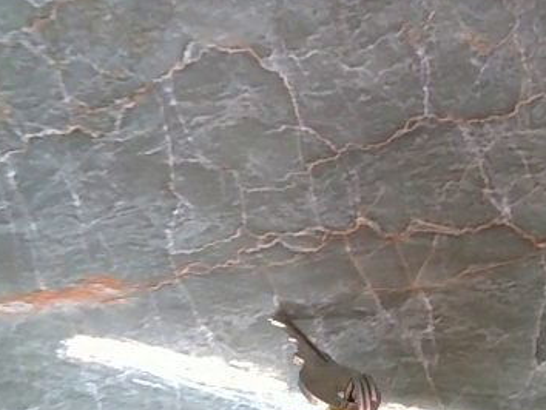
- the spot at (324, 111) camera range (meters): 0.110
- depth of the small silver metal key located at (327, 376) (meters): 0.116
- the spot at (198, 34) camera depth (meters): 0.114
